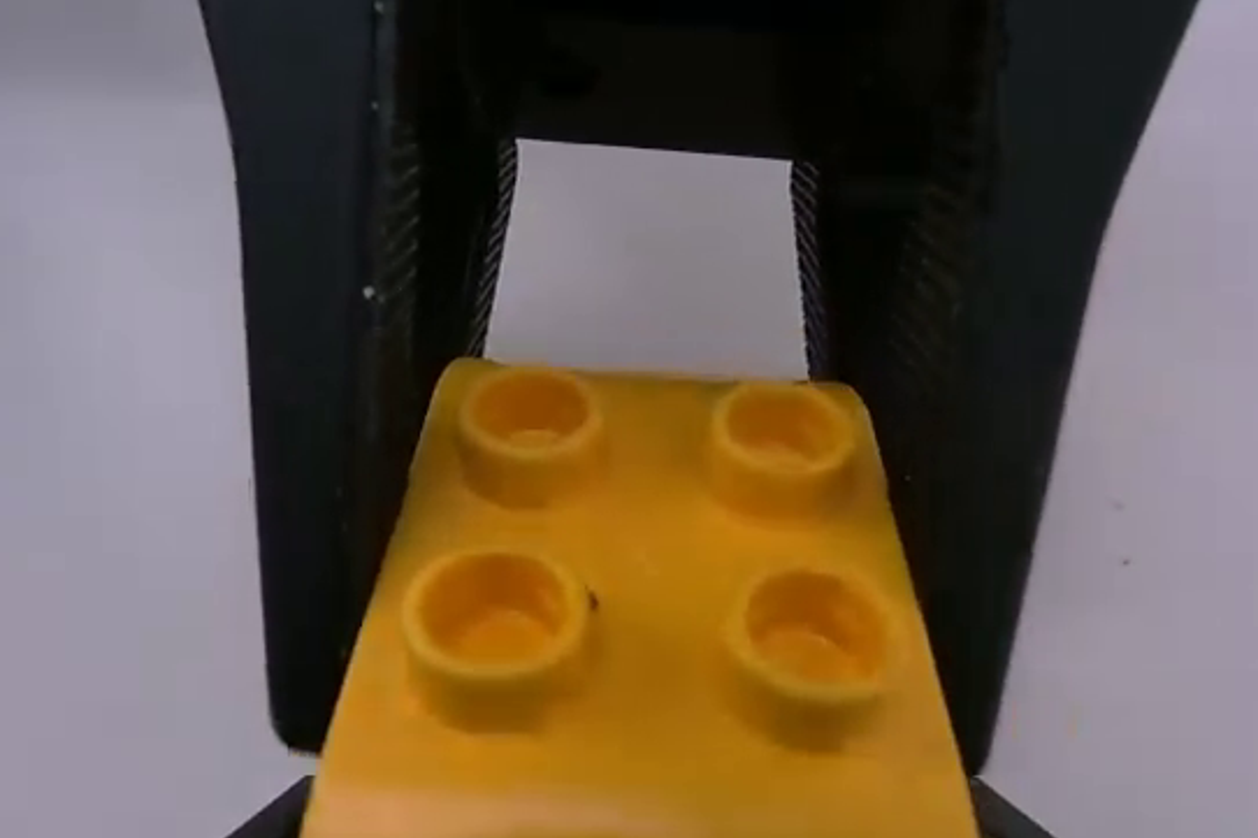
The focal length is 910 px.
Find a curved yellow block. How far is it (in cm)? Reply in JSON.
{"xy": [639, 790], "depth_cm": 4.9}
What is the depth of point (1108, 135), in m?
0.056
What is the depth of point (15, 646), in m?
0.126
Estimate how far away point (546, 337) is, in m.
0.175
